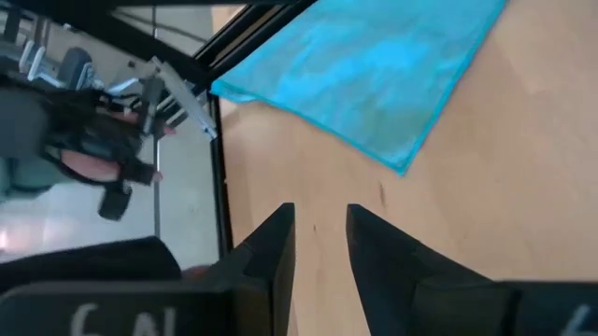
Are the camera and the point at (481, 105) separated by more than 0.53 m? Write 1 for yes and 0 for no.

0

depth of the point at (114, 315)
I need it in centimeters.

3.5 cm.

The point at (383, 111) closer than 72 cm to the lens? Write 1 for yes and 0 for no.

1

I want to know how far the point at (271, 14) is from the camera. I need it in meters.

0.448 m.

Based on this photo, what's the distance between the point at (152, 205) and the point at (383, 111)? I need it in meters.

2.244 m.

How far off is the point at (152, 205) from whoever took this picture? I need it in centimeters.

222.2 cm.

